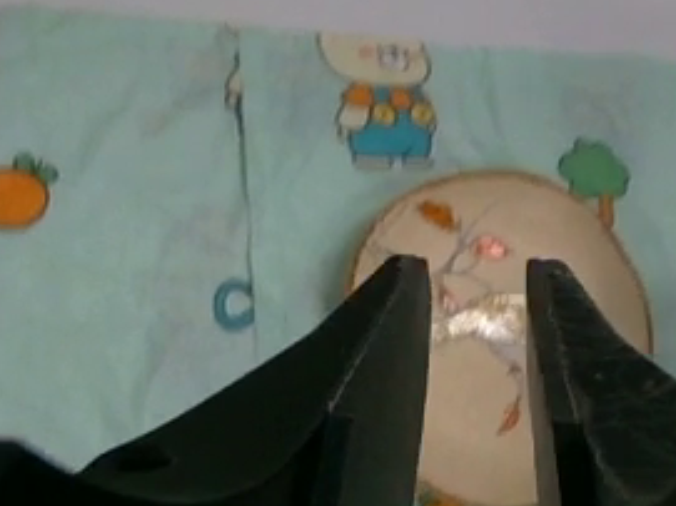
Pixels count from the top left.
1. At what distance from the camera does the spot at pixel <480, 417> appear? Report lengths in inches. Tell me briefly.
Looks like 21.9 inches.
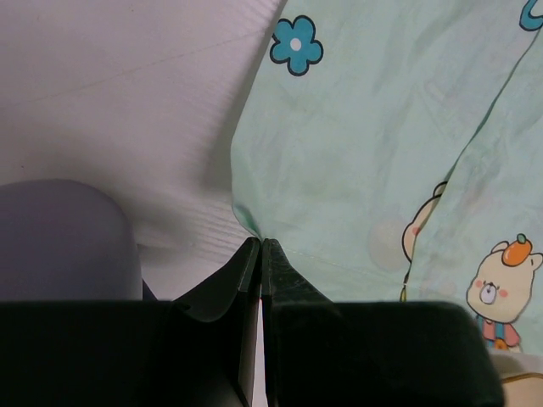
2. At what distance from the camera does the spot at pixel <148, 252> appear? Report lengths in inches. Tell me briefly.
Looks like 6.8 inches.
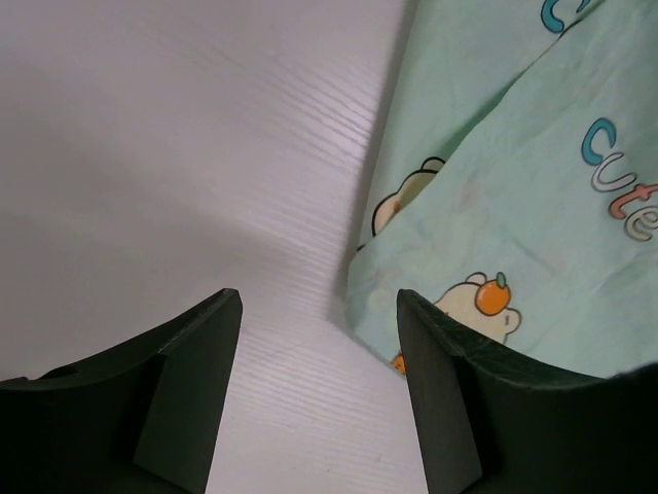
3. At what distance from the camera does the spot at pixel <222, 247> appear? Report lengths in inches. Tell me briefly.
Looks like 7.5 inches.
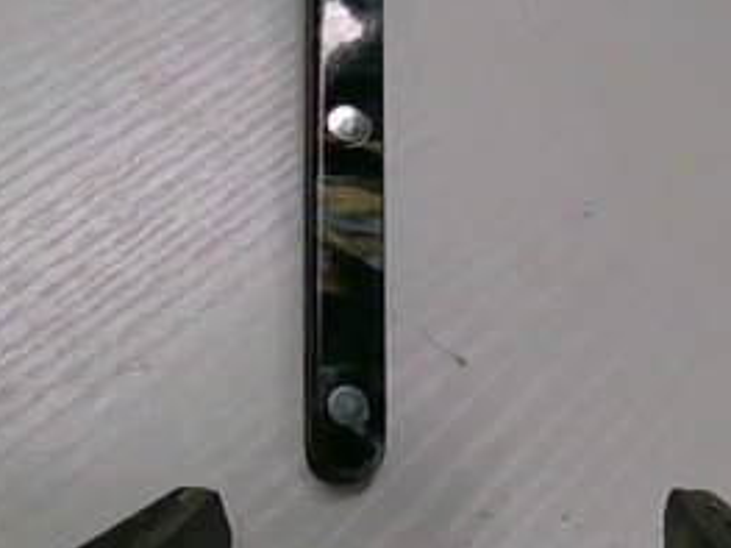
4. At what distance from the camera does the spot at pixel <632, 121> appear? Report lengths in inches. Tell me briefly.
Looks like 7.8 inches.
